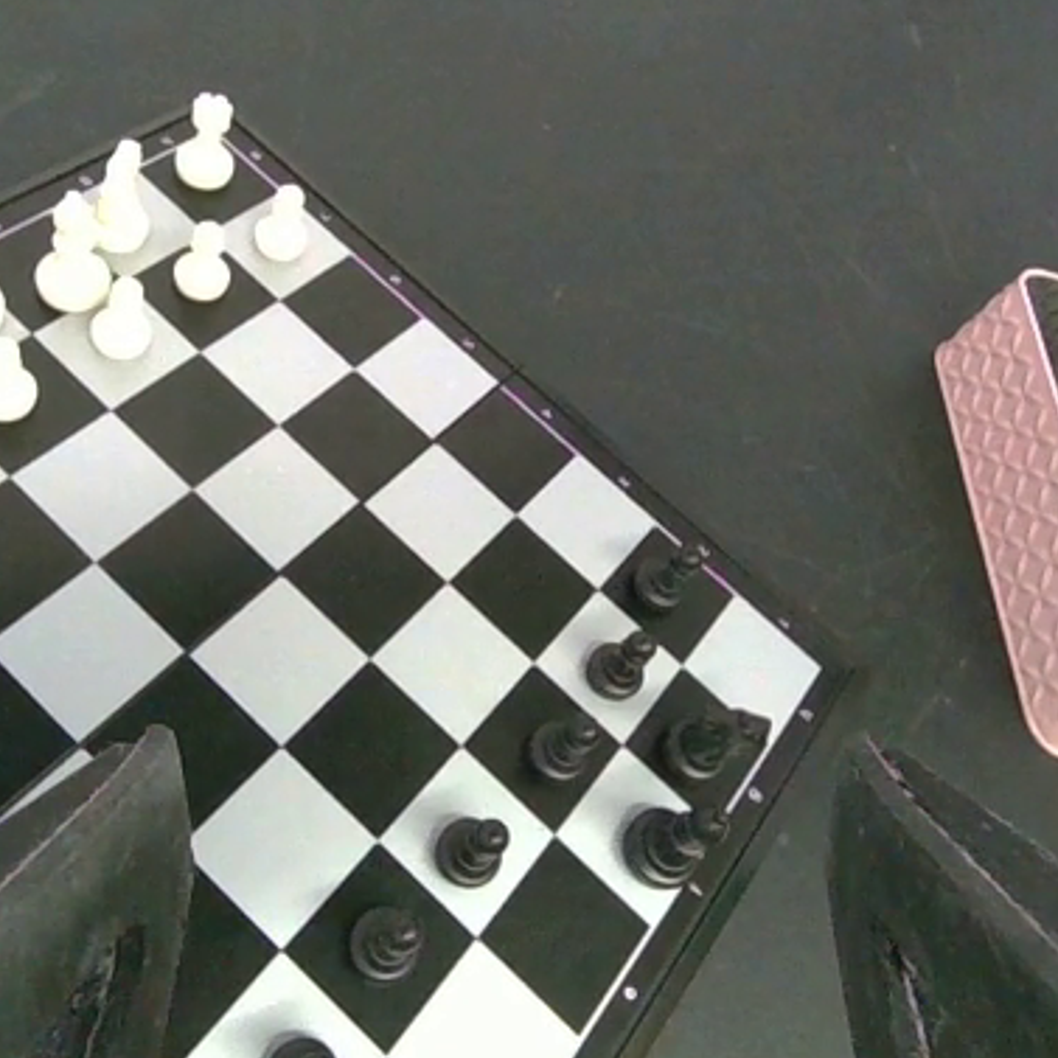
Measured across, the glossy black pawn at (666, 843) comes to 2.0 cm.
The estimated depth of the board at (312, 540) from the camera is 29.1 cm.
Along the camera's viewing axis, the glossy black pawn at (666, 843) is 26.5 cm out.
